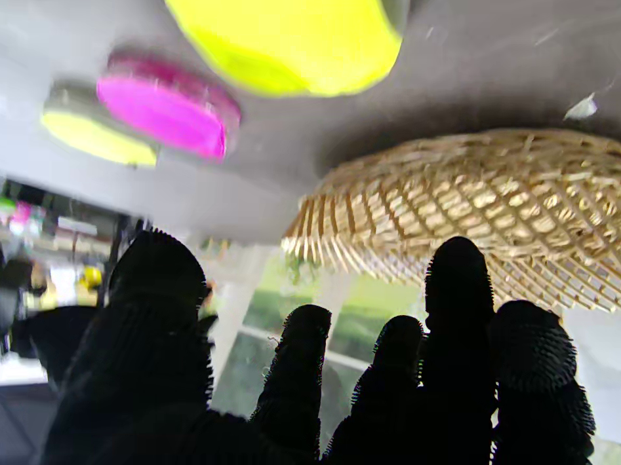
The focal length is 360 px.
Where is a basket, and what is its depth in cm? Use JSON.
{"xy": [549, 194], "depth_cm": 17.0}
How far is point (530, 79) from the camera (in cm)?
16.2
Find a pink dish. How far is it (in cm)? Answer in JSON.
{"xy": [170, 103], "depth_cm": 22.5}
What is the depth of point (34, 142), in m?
0.468
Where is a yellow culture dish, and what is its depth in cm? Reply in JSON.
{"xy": [292, 43], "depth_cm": 14.1}
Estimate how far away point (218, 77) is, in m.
0.218
